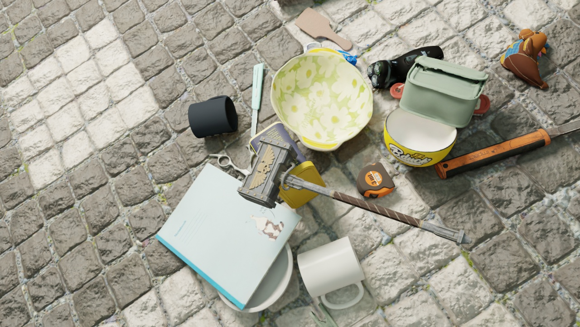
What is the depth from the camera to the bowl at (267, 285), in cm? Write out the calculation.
Opposite edges: (223, 302), (292, 253)
Physical span parallel to the image plane: about 14.6 cm
Span in the image = sqrt((292 - 223)^2 + (302 - 253)^2) = 85 px
Focal length: about 420 px
Depth = focal length * physical span / span in the image = 420 * 14.6 / 85 = 72.1 cm
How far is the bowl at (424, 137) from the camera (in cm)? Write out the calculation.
Opposite edges: (383, 124), (452, 148)
Physical span parallel to the image plane: about 12.4 cm
Span in the image = sqrt((452 - 383)^2 + (148 - 124)^2) = 73 px
Depth = focal length * physical span / span in the image = 420 * 12.4 / 73 = 71.3 cm
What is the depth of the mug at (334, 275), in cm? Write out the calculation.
Opposite edges: (322, 245), (347, 308)
Physical span parallel to the image plane: about 11.1 cm
Span in the image = sqrt((347 - 322)^2 + (308 - 245)^2) = 68 px
Depth = focal length * physical span / span in the image = 420 * 11.1 / 68 = 68.6 cm
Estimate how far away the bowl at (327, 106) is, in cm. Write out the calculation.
Opposite edges: (290, 59), (355, 136)
Physical span parallel to the image plane: about 18.8 cm
Span in the image = sqrt((355 - 290)^2 + (136 - 59)^2) = 101 px
Depth = focal length * physical span / span in the image = 420 * 18.8 / 101 = 78.2 cm
